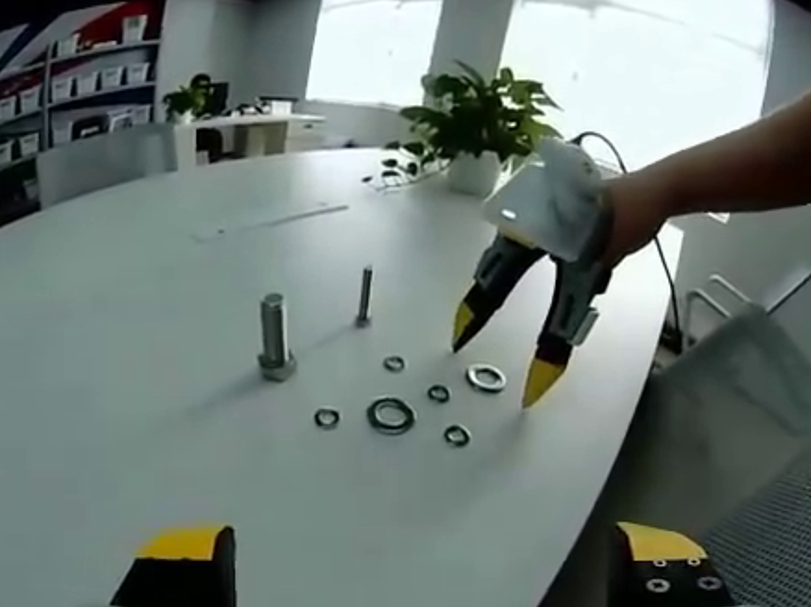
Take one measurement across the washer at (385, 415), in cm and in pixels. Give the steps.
Physical span ≈ 3.6 cm
Edge pixels: (367, 415), (415, 415)
Span in pixels = 415 - 367 = 48 px
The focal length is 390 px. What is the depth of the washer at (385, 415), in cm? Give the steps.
Distance = focal length · physical span / span in pixels = 390 · 3.6 / 48 = 29.2 cm
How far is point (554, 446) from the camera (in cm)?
28.8
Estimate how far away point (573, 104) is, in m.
2.133
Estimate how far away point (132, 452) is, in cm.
21.6
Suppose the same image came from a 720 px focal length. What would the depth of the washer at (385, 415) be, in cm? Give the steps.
Distance = focal length · physical span / span in pixels = 720 · 3.6 / 48 = 54.0 cm
